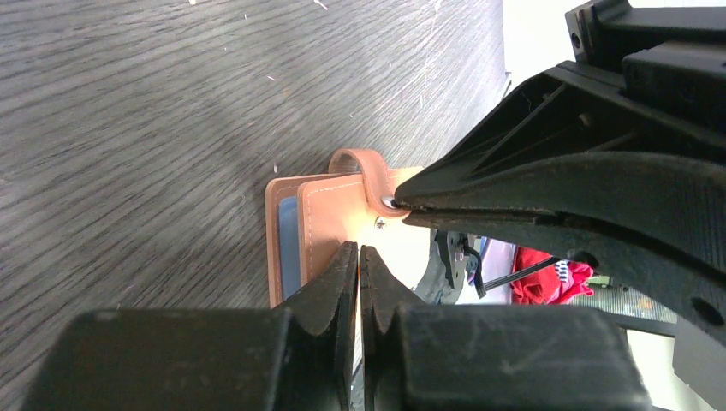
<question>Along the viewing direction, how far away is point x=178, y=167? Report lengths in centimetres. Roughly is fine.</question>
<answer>11 centimetres.</answer>
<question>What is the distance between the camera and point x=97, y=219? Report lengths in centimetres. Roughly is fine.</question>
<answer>9 centimetres.</answer>
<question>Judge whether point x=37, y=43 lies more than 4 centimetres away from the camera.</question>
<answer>Yep.</answer>
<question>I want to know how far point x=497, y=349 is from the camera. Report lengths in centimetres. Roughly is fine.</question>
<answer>3 centimetres.</answer>
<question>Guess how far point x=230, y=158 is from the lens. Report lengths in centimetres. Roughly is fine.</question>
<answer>12 centimetres.</answer>
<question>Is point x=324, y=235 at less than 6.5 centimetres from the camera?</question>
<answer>Nope.</answer>
